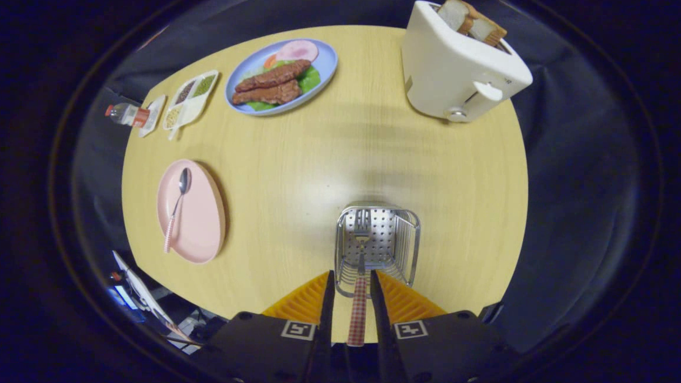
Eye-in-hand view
Q1. I want to know how far the white toaster located at [458, 72] is from the tabletop located at [325, 154]. Roughly is fine.
A1. roughly 22 cm

Q2. How far back from the lens is the white toaster located at [458, 72]? Roughly is fine.
A2. roughly 13 cm

Q3. Looking at this photo, what's the depth of the tabletop located at [325, 154]? Roughly is fine.
A3. roughly 27 cm

Q4. Depth of pixel [349, 66] from the viewer? Roughly is fine.
A4. roughly 27 cm

Q5. Pixel [256, 72] and pixel [427, 68]: which is further from the camera?
A5. pixel [256, 72]

Q6. Can you tell how far pixel [381, 328] is from the camera? Roughly is fine.
A6. roughly 6 cm

Q7. Along the viewing direction, how far away is pixel [321, 71]? Roughly is fine.
A7. roughly 26 cm

